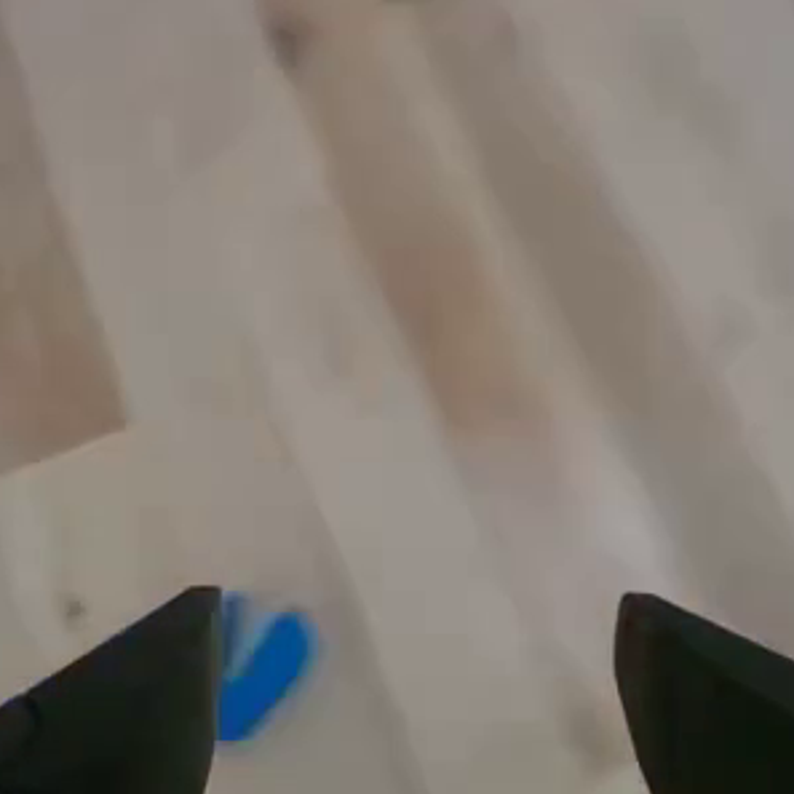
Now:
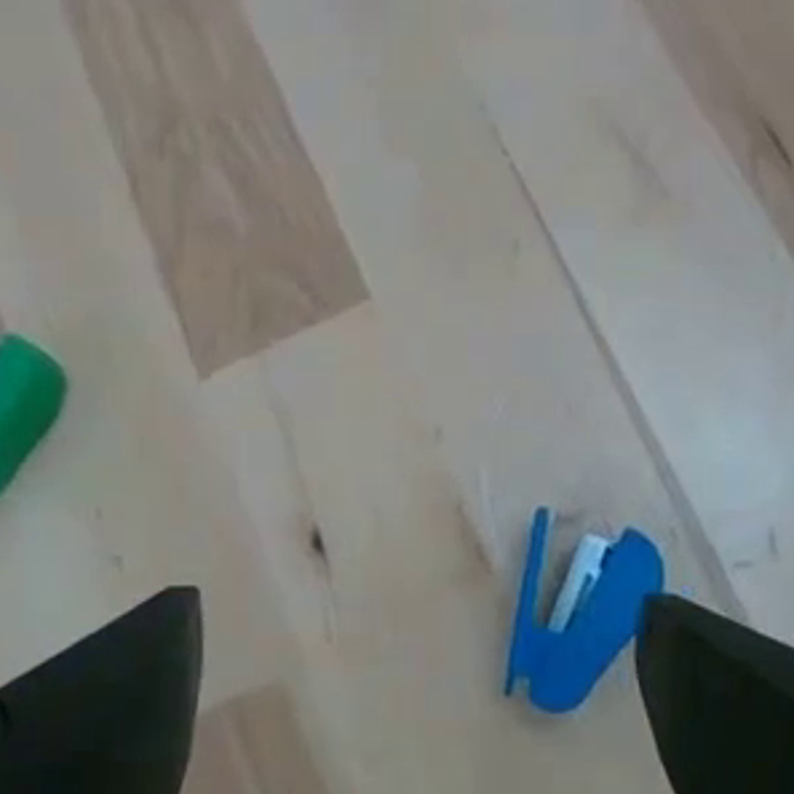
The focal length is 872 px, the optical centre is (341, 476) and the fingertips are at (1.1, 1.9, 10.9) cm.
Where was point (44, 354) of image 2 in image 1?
out of view
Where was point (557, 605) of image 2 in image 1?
[233, 660]
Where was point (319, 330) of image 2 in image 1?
[91, 447]
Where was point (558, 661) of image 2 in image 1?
[232, 702]
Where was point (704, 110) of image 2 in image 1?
[386, 304]
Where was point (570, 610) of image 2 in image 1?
[242, 664]
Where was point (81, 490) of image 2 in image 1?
out of view
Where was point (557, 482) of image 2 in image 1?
[254, 571]
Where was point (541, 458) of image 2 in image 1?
[247, 555]
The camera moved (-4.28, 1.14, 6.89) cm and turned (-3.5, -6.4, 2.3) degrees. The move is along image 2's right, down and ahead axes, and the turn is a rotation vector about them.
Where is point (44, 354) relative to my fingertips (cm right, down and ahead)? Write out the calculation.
In image 1: out of view, so can't triangulate
Estimated depth ≈ 21.1 cm
Right of the camera = (x - centre x) · depth / focal length = (44 - 341) · 21.1 / 872 = -7.2 cm
Down from the camera = (y - centre y) · depth / focal length = (354 - 476) · 21.1 / 872 = -3.0 cm
From the fingertips = (right, down, depth) - fingertips = (-7.2, -3.0, 21.1) - (1.1, 1.9, 10.9) = (-8.3, -4.9, 10.2) cm
Between the fingers? no
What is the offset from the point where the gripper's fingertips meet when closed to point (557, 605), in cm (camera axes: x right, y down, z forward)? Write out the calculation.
In image 1: (233, 660)
Lens distortion: small
Without the rotation = (233, 660) rotated by (3.5, 6.4, -2.3) degrees = (338, 606)
Shift in x = 338 - 557 = -219 px
Pixels from centre = 338 - 341 = -3 px
Depth = (focal length · move right - pixels from centre · move ahead) / shift = (872 · (-4.28) - (-3) · 6.89) / (-219) = (-3732.16 - (-20.67)) / (-219) = -3711.49 / (-219) = 16.9 cm
Right of the camera = (x - centre x) · depth / focal length = (557 - 341) · 16.9 / 872 = 4.2 cm
Down from the camera = (y - centre y) · depth / focal length = (605 - 476) · 16.9 / 872 = 2.5 cm
From the fingertips = (right, down, depth) - fingertips = (4.2, 2.5, 16.9) - (1.1, 1.9, 10.9) = (3.1, 0.6, 6.0) cm
Between the fingers? no
